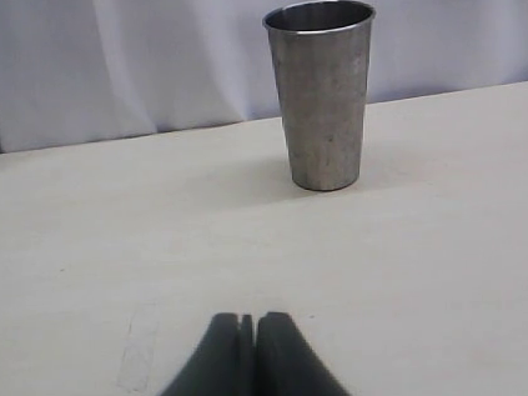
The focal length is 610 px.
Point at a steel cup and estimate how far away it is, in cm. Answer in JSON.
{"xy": [323, 100], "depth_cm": 48.6}
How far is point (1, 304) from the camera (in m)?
0.453
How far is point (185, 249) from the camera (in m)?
0.487
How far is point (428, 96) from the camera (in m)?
0.692
